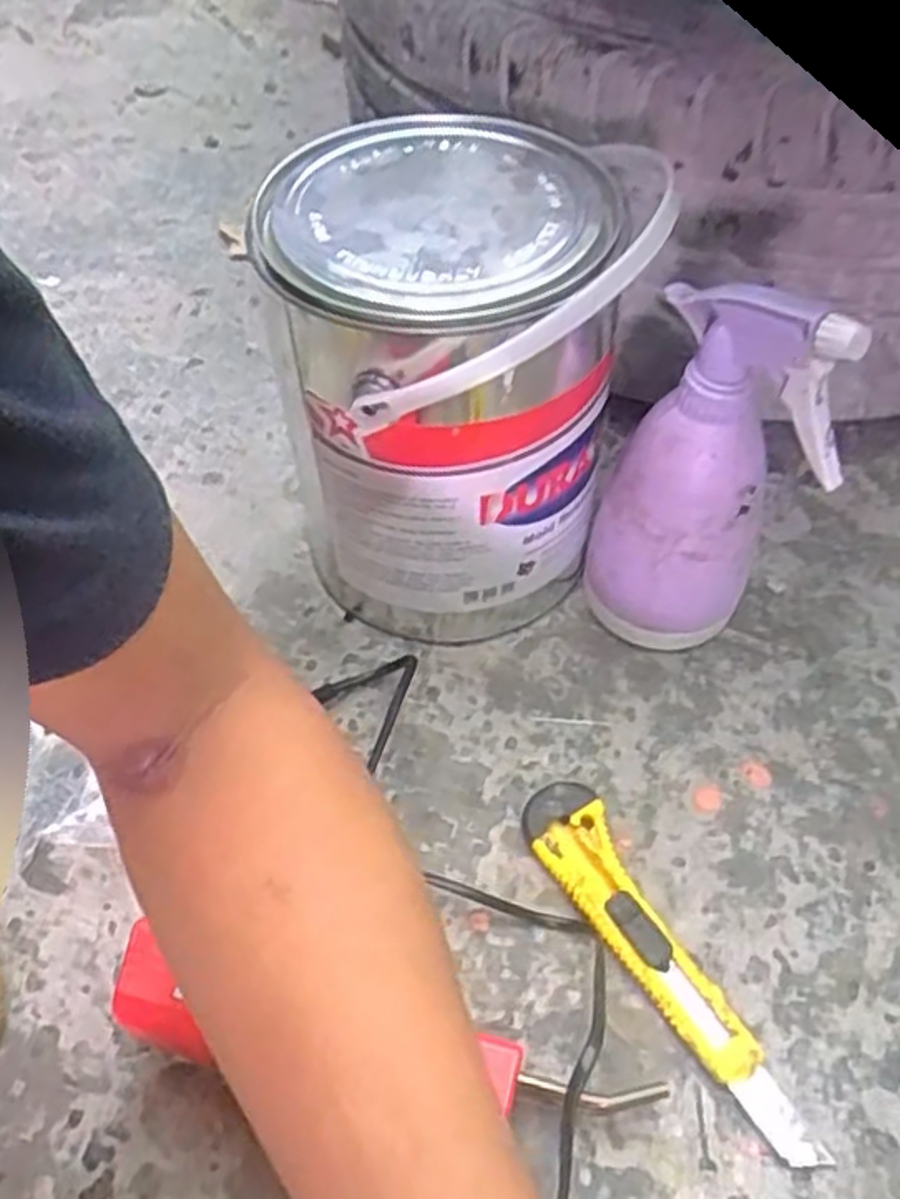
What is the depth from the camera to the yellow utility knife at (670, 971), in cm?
42.1
